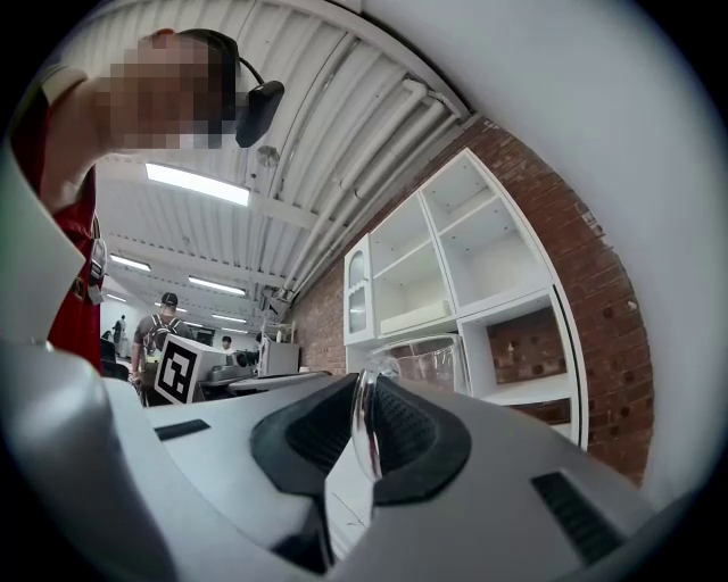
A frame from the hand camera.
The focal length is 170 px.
I'm checking: the point at (215, 225) further than 5m from the camera? Answer in JSON.
=> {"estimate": false}
I'm checking: the point at (373, 402) further than 0.2m from the camera? Answer in JSON.
=> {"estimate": false}
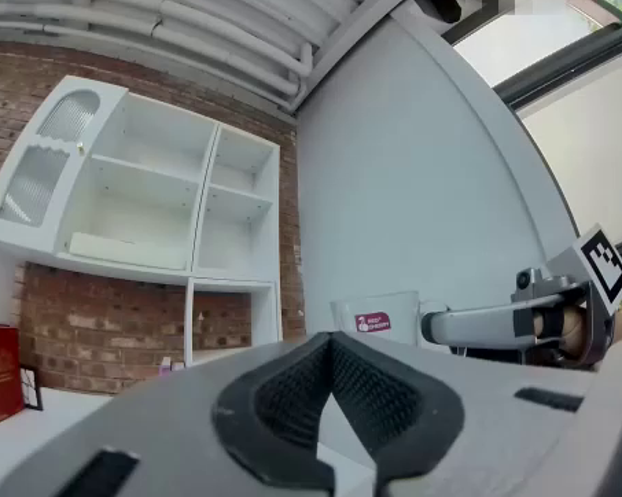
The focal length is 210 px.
I'm checking: the point at (203, 273) further than 0.8m from the camera? Answer in JSON.
=> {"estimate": false}
I'm checking: the point at (239, 172) further than 2m from the camera? Answer in JSON.
=> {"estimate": false}
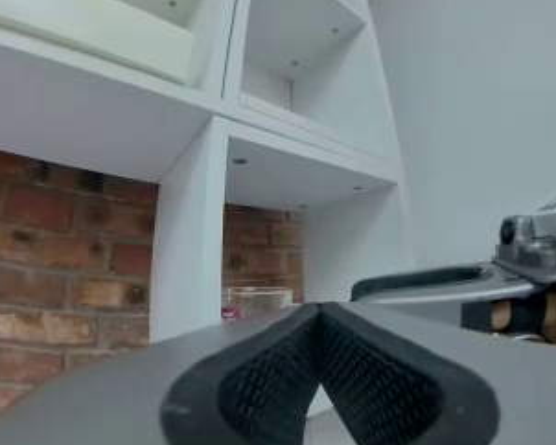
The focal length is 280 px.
I'm checking: the point at (431, 4) further than 0.38m from the camera? Answer in JSON.
=> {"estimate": true}
I'm checking: the point at (293, 76) further than 0.99m from the camera? Answer in JSON.
=> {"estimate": false}
